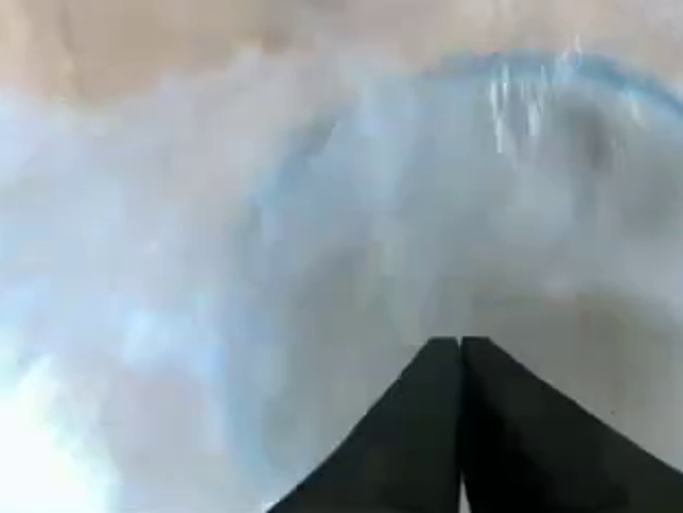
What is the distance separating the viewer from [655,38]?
17.9 centimetres

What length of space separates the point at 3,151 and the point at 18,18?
0.037 m

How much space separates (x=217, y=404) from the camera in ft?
0.715

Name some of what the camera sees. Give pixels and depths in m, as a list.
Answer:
- bubble wrap (457, 302): 0.204 m

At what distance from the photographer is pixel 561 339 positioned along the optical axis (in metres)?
0.204

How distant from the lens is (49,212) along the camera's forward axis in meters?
0.210

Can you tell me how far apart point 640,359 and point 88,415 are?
168mm

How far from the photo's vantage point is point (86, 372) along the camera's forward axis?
222 millimetres

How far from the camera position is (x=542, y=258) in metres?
0.198

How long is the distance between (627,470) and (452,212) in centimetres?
13.8

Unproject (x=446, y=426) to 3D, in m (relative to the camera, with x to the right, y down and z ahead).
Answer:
(0.011, 0.018, 0.074)

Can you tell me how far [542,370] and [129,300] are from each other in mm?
124

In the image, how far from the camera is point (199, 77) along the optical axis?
0.195 m

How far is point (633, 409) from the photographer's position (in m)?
0.203

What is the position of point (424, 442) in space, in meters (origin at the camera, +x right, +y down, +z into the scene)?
(0.008, 0.018, 0.070)
